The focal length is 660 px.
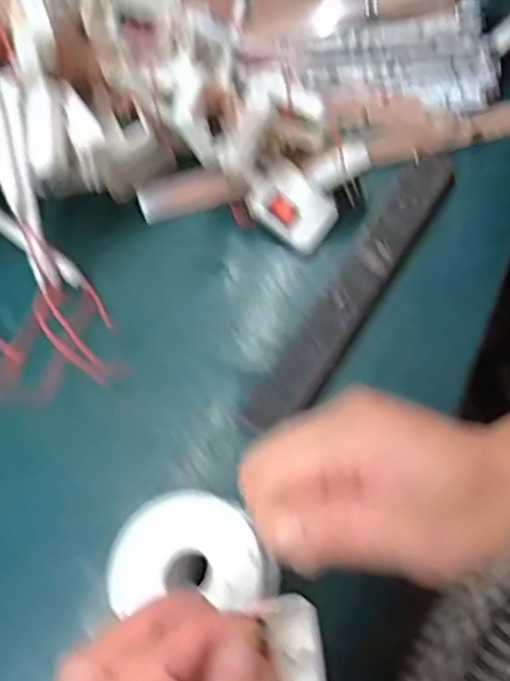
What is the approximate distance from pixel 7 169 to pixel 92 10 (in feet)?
0.320

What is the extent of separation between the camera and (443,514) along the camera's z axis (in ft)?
0.749

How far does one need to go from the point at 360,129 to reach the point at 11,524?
316 millimetres

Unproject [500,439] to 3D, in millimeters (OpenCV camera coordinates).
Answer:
(101, 40, 261)

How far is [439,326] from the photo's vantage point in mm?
396

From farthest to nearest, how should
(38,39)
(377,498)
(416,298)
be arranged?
(416,298), (38,39), (377,498)

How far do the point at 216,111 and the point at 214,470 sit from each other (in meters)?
0.212

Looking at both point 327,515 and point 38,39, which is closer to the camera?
point 327,515

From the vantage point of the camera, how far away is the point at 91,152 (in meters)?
0.378

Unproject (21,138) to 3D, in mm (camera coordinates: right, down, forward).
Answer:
(-125, -111, 373)

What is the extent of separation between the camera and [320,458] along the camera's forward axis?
0.242m

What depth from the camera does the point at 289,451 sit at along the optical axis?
25.2 centimetres

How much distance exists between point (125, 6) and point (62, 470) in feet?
0.858

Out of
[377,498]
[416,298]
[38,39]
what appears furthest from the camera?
[416,298]

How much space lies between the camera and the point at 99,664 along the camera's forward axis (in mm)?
223

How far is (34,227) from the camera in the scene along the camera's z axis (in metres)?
0.378

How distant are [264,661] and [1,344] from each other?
26.0 cm

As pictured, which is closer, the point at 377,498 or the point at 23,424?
the point at 377,498

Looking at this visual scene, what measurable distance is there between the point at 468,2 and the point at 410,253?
187 mm

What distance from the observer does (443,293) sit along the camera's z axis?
0.401m

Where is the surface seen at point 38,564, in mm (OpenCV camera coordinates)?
(-113, 118, 384)

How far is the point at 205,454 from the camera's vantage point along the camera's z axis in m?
0.388

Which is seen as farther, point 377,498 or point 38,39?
point 38,39
